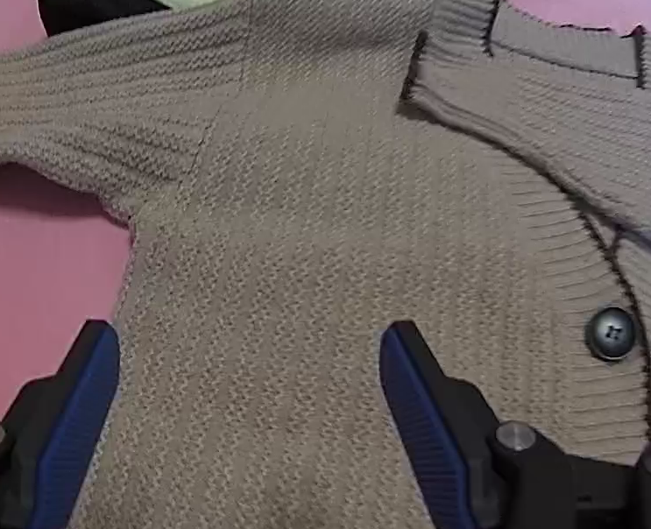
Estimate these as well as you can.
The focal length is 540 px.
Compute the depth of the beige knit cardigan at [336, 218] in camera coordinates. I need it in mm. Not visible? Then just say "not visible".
281 mm

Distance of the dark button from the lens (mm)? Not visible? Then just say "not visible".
250 mm

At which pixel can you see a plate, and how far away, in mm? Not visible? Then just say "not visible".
not visible

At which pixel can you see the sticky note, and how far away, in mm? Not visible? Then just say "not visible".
not visible

